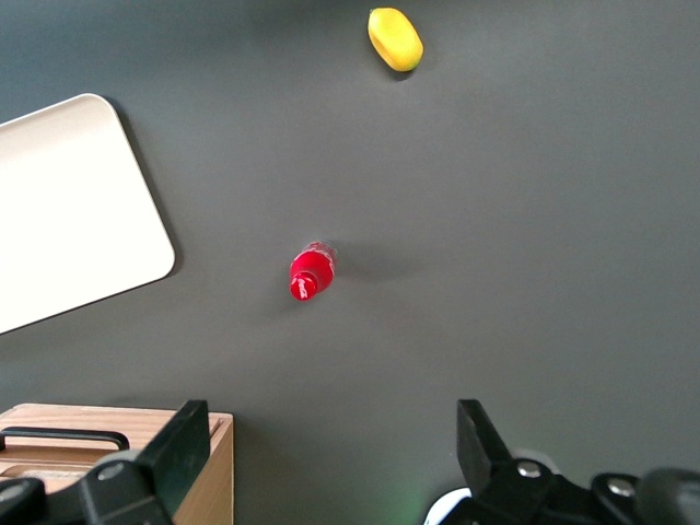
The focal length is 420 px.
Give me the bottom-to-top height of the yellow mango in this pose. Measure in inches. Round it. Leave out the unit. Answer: 2
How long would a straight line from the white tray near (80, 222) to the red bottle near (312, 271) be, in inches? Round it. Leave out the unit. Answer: 15
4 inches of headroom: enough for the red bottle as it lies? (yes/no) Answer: No
